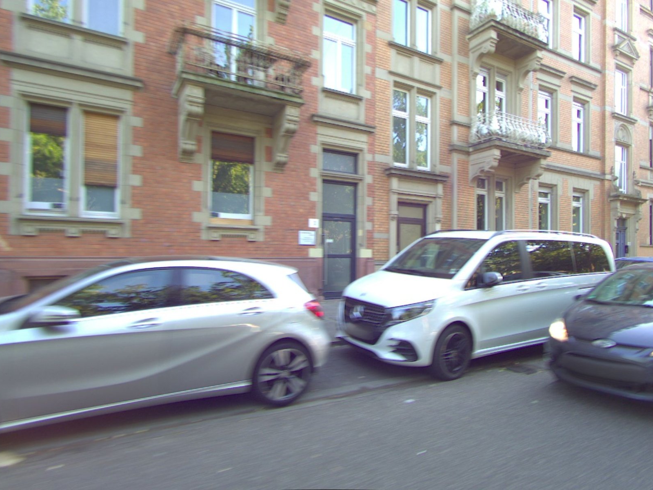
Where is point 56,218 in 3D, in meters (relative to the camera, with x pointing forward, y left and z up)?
(7.80, 5.20, 0.48)

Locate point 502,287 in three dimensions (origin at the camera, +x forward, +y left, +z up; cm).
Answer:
(550, -243, -57)

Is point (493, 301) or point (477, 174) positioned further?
point (477, 174)

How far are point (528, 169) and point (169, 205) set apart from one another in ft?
38.5

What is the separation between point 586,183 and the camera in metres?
17.1

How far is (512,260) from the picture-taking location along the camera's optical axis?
19.3 ft

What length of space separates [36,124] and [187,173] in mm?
2875

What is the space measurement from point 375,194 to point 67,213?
7.48 metres

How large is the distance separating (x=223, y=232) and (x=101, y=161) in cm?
284

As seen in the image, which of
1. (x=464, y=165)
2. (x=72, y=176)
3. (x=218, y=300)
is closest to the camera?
(x=218, y=300)

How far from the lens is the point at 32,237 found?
766 centimetres

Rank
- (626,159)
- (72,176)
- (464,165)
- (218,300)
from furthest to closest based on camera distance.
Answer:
(626,159) > (464,165) > (72,176) > (218,300)

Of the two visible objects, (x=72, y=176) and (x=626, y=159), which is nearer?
(x=72, y=176)

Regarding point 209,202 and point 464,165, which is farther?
point 464,165

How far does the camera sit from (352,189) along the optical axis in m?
11.6

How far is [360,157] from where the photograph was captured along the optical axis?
11361 mm

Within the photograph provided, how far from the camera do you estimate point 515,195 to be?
1456 centimetres

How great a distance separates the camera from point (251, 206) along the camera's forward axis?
9963mm

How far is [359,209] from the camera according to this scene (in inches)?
448

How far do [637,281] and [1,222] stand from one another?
10.7 metres

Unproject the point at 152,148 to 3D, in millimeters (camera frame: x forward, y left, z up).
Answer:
(8714, 3740, 1998)

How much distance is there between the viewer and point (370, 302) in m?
5.24

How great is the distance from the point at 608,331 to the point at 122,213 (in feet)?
27.9
